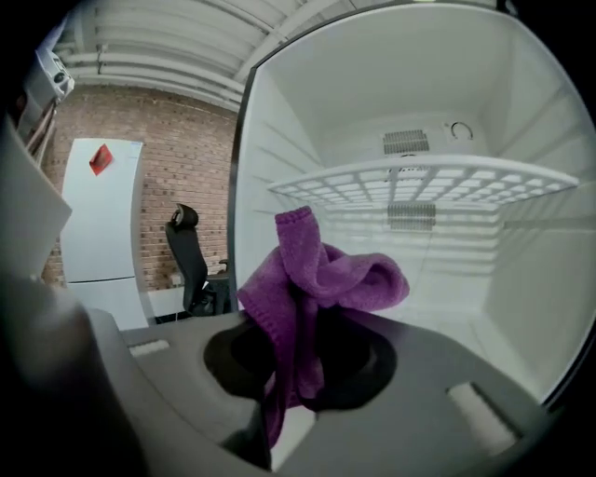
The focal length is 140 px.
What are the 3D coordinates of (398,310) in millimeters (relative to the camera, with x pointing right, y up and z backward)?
(182, -145, -218)

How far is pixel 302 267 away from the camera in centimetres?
8.1

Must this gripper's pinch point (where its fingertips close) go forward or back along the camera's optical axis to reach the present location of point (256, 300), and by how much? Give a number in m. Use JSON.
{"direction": "back", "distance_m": 0.030}

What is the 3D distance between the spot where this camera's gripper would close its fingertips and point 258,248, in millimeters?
81

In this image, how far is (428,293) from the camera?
189mm

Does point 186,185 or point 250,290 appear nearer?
point 250,290

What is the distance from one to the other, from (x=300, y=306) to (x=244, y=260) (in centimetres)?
8.6

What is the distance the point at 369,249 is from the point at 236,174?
0.816 feet

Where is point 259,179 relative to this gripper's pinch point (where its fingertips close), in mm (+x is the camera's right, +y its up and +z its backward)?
(-43, 117, -46)

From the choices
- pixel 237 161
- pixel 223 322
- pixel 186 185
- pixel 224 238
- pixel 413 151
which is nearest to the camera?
pixel 223 322

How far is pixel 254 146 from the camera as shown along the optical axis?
14.0 cm

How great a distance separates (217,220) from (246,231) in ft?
4.937

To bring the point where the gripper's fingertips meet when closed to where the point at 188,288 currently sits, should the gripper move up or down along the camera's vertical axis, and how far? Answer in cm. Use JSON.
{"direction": "down", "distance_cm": 27.9}

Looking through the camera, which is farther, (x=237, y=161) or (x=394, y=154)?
(x=394, y=154)

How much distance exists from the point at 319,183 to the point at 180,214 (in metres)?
1.002

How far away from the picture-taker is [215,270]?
1.382 meters

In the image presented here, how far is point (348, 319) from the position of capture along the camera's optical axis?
7.6cm

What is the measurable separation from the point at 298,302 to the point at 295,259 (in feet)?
0.114

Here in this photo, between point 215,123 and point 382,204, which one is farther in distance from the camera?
point 215,123

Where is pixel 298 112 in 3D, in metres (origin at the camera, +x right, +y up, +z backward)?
(-0.007, 0.214, -0.198)

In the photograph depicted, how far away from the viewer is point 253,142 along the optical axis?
0.454 feet

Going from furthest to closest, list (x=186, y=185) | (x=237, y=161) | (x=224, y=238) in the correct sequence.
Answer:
(x=224, y=238), (x=186, y=185), (x=237, y=161)

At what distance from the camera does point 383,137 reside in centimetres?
20.9

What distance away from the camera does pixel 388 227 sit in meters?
0.232

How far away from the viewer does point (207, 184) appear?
1.246 m

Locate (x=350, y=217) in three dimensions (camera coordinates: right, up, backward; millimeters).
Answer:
(96, 35, -271)

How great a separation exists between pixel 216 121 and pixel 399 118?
1.858 metres
